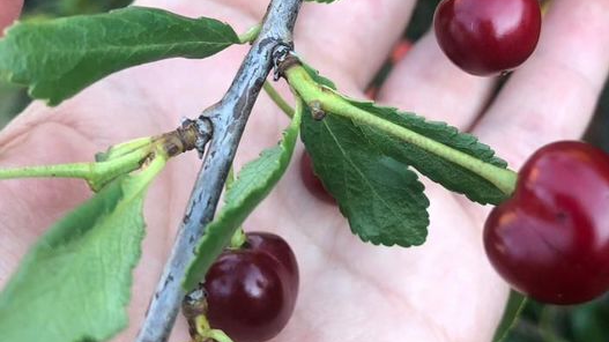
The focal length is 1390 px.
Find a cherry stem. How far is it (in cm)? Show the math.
Position in the image: (394, 129)
Endpoints: (286, 76), (514, 185)
Apparent size = sqrt((514 - 286)**2 + (185 - 76)**2) = 253 px
Real size ~ 3.3 cm
Distance = focal length * real size / apparent size = 1390 * 3.3 / 253 = 18.1 cm
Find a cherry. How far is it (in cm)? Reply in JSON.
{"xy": [566, 225], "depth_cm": 17.1}
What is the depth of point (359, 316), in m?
0.263
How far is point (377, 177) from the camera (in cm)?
19.7
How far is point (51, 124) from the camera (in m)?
0.250
